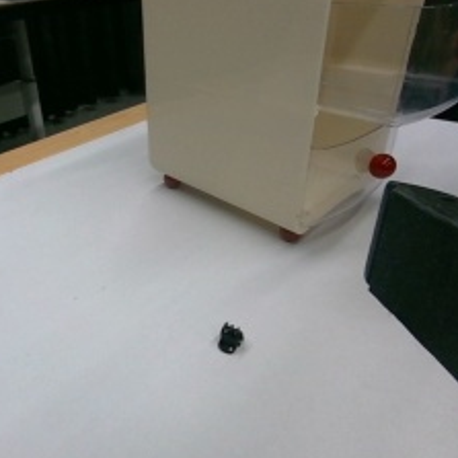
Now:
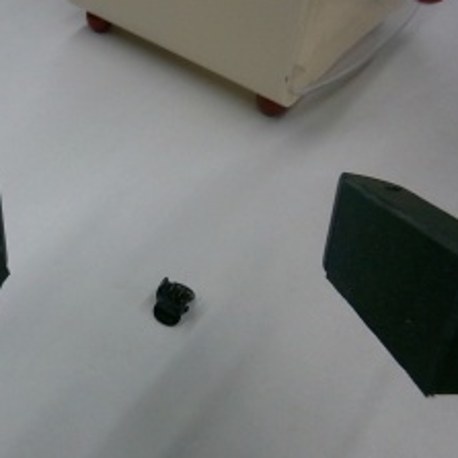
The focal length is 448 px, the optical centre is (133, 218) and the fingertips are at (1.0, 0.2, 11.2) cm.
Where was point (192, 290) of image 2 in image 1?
[242, 333]
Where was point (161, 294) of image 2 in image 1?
[223, 333]
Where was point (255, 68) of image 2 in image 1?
[277, 210]
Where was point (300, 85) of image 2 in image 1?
[308, 220]
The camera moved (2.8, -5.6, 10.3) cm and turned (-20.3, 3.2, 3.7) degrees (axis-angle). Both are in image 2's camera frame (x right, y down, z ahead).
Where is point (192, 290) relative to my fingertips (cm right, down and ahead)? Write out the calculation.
Match in image 1: (242, 333)
Lens distortion: small
With the camera's turn undone = (242, 333) rotated by (20.3, -3.2, -3.7) degrees = (215, 165)
Disparity in y = 165 − 290 = -125 px
Pixels from centre = 165 − 218 = -53 px
Depth = (focal length × move down − pixels from centre × move ahead) / disparity = (448 × (-5.6) − (-53) × 10.3) / (-125) = (-2508.8 − (-545.9)) / (-125) = -1962.9 / (-125) = 15.7 cm
Right of the camera = (x − centre x) × depth / focal length = (192 − 133) × 15.7 / 448 = 2.1 cm
Down from the camera = (y − centre y) × depth / focal length = (290 − 218) × 15.7 / 448 = 2.5 cm
Offset = (right, down, depth) − fingertips = (2.1, 2.5, 15.7) − (1.0, 0.2, 11.2) = (1.1, 2.3, 4.5) cm
Between the fingers? no
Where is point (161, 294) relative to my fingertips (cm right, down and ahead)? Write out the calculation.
Match in image 1: (223, 333)
Lens distortion: small
With the camera's turn undone = (223, 333) rotated by (20.3, -3.2, -3.7) degrees = (197, 166)
Disparity in y = 166 − 294 = -128 px
Pixels from centre = 166 − 218 = -52 px
Depth = (focal length × move down − pixels from centre × move ahead) / disparity = (448 × (-5.6) − (-52) × 10.3) / (-128) = (-2508.8 − (-535.6)) / (-128) = -1973.2 / (-128) = 15.4 cm
Right of the camera = (x − centre x) × depth / focal length = (161 − 133) × 15.4 / 448 = 1.0 cm
Down from the camera = (y − centre y) × depth / focal length = (294 − 218) × 15.4 / 448 = 2.6 cm
Offset = (right, down, depth) − fingertips = (1.0, 2.6, 15.4) − (1.0, 0.2, 11.2) = (0.0, 2.4, 4.2) cm
Between the fingers? no
